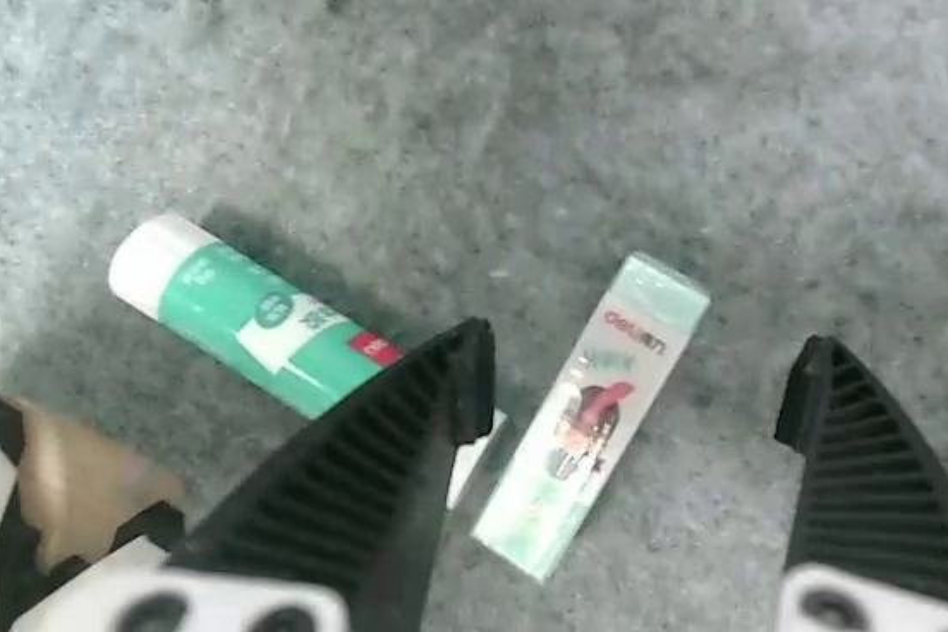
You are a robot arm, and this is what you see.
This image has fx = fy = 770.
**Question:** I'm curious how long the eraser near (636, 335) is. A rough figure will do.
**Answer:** 6cm.

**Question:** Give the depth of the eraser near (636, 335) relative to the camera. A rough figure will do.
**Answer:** 13cm.

